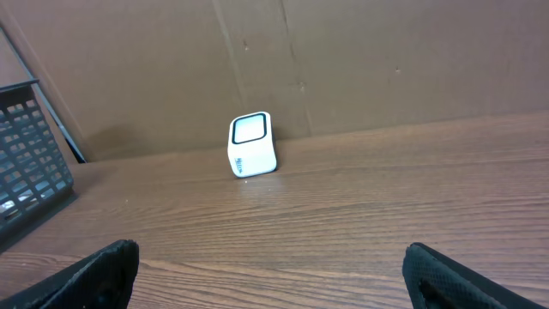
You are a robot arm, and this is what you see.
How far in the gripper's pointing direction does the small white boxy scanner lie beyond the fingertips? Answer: 41.0 cm
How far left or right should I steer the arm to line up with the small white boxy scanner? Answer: 4.0 cm to the left
